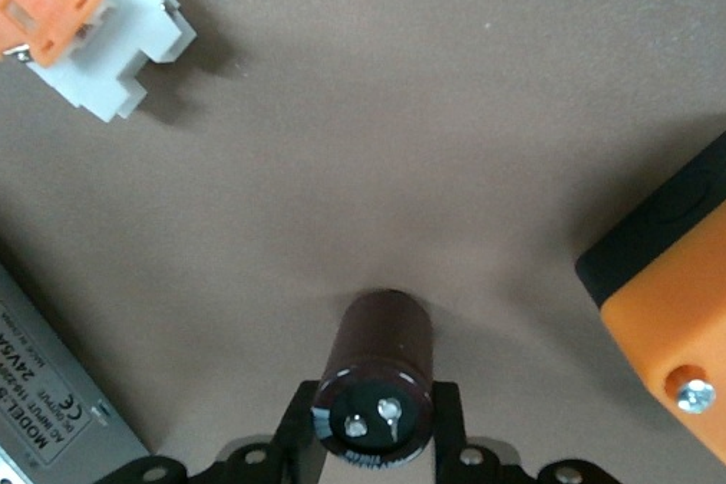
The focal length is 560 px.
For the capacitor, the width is 2.7 centimetres.
